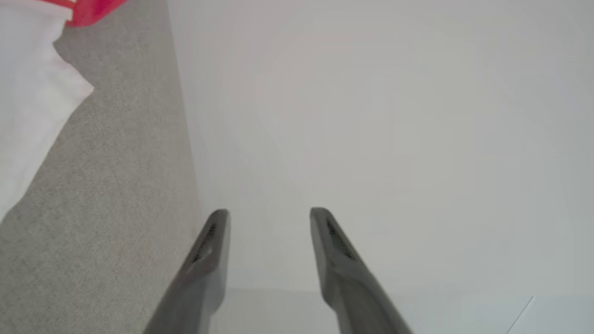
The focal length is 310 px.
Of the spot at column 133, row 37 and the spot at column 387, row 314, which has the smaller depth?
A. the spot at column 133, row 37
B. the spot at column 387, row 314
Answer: B
